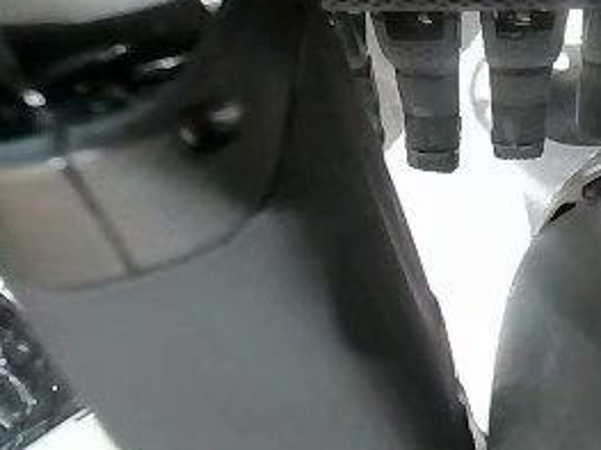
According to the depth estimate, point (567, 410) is 0.06 meters from the camera.
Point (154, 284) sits 0.06 meters from the camera.
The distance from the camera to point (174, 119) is 0.05 meters.
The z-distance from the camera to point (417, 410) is 0.07 meters.
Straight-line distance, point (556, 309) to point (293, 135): 0.04 meters.
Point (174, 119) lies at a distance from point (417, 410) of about 0.03 meters.
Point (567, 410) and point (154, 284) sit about 0.04 meters from each other.
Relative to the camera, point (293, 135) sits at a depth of 0.05 meters.
